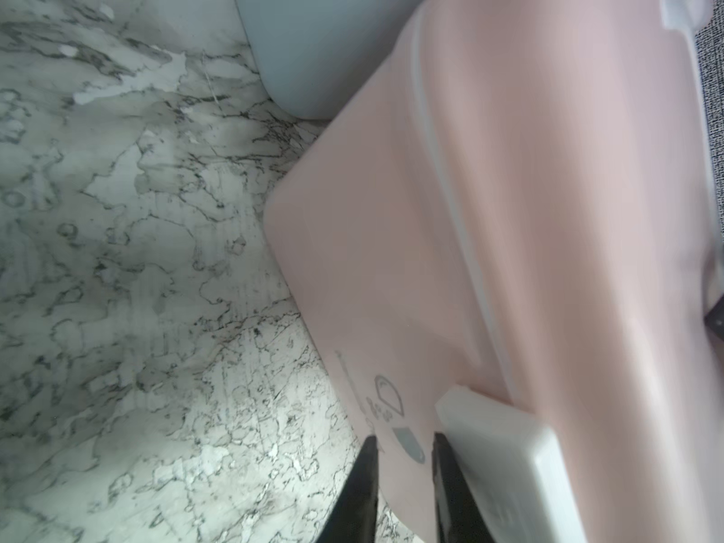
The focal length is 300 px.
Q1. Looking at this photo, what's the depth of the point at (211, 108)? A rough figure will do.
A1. It's roughly 157 mm from the lens.

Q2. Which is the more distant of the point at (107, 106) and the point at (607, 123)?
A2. Farther: the point at (107, 106)

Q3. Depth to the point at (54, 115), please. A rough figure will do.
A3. It's 129 mm away.

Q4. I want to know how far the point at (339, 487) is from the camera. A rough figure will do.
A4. I'd estimate 174 mm.

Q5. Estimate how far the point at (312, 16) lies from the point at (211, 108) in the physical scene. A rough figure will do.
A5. The distance is about 65 mm.

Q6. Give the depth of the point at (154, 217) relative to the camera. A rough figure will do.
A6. Depth: 141 mm.

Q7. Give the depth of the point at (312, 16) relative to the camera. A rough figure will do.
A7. It's 122 mm away.

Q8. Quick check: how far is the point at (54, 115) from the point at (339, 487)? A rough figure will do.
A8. About 202 mm, straight-line.

